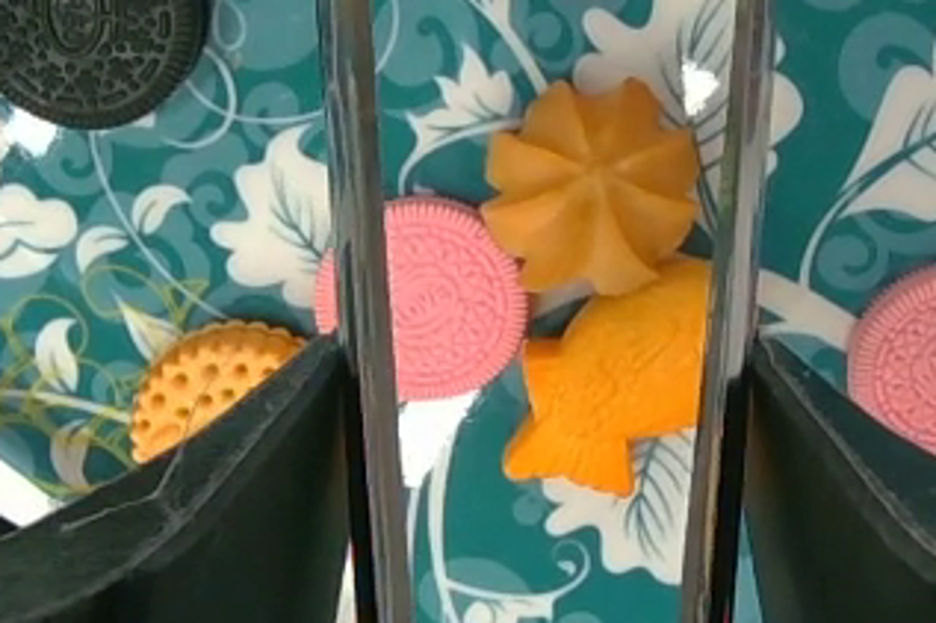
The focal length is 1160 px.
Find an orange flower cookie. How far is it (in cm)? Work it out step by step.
Location: (594, 184)
Opposite edges: (489, 181), (690, 190)
Span in the image = sqrt((690 - 489)^2 + (190 - 181)^2) = 201 px
Physical span: about 3.9 cm
Depth = focal length * physical span / span in the image = 1160 * 3.9 / 201 = 22.5 cm
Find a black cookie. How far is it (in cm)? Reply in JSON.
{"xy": [81, 7], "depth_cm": 21.2}
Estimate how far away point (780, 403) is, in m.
0.120
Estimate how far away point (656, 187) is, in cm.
21.9
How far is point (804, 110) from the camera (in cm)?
23.3
